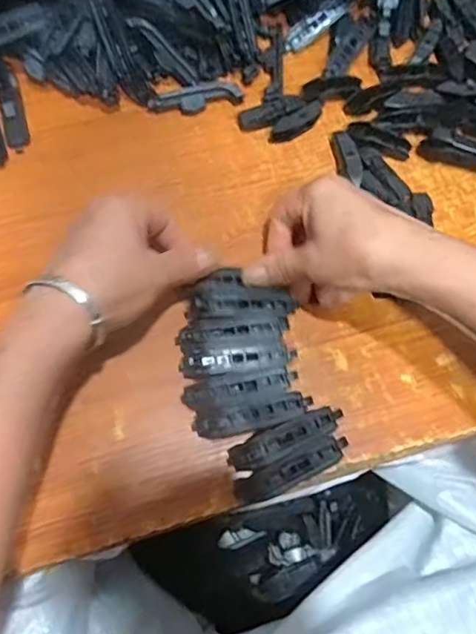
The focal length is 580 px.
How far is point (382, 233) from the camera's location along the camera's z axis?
33.5cm

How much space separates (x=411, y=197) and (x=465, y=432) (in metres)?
0.175

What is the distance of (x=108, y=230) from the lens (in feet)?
1.089

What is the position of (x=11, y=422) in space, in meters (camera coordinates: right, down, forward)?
(-0.107, 0.050, 0.272)

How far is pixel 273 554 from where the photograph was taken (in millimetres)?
493

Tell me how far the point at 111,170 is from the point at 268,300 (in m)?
0.164

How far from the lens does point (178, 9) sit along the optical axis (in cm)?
43.9

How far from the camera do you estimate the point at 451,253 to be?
32.2 centimetres

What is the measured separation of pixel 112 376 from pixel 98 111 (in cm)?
22.0

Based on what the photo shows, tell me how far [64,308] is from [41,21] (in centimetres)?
25.8

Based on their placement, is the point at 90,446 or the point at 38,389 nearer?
the point at 38,389

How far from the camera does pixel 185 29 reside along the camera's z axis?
1.468ft

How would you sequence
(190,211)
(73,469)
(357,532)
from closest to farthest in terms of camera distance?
1. (73,469)
2. (190,211)
3. (357,532)

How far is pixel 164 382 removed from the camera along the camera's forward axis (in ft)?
1.292

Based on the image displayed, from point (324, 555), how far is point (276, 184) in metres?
0.318

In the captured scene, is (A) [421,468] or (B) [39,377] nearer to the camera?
(B) [39,377]

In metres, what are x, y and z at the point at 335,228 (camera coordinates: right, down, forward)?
(0.058, -0.053, 0.347)

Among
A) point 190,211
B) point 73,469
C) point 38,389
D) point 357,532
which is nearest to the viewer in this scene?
point 38,389

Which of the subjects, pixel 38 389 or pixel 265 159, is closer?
pixel 38 389

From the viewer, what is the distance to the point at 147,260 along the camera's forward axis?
0.343 metres

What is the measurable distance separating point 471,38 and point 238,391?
0.367 meters

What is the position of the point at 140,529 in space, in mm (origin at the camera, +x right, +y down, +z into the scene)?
(-61, 134, 364)

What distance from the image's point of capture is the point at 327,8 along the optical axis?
47.8cm
